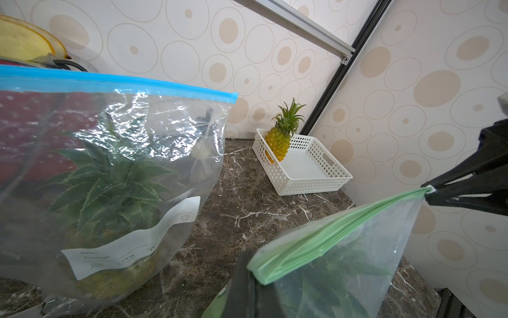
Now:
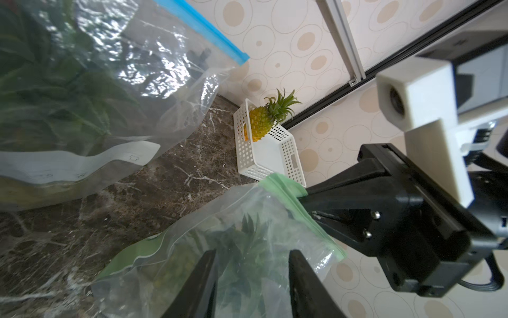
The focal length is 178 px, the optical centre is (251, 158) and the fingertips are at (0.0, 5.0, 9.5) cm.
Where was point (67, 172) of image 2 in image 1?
[142, 248]
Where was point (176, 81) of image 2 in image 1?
[191, 139]
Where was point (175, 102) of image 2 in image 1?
[196, 154]
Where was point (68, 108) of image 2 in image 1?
[129, 195]
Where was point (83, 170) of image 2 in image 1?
[152, 241]
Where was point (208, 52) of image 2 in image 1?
[211, 111]
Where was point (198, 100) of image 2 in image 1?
[213, 145]
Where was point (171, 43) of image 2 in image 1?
[177, 114]
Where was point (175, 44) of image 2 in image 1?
[180, 114]
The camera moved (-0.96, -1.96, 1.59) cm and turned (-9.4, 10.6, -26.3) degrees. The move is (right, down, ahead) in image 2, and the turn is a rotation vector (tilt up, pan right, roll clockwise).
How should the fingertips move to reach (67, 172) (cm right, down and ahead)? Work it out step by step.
Same point in image 1: (142, 248)
Lens distortion: small, but non-square pixels can throw off triangulation
Estimated depth: about 16.0 cm
Right of the camera: about -16.6 cm
Down from the camera: about 1.1 cm
From the fingertips = (right, down, depth) - fingertips = (-16.6, 1.1, 16.0) - (0.0, 5.0, 9.5) = (-16.6, -3.9, 6.5) cm
Would the fingertips close on that exact spot? no
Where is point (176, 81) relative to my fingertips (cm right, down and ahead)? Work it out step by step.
Same point in image 1: (191, 139)
Lens distortion: small, but non-square pixels can throw off triangulation
Estimated depth: about 15.1 cm
Right of the camera: about -6.4 cm
Down from the camera: about -6.1 cm
From the fingertips = (right, down, depth) - fingertips = (-6.4, -6.1, 15.1) - (0.0, 5.0, 9.5) = (-6.4, -11.1, 5.6) cm
Would the fingertips close on that exact spot? no
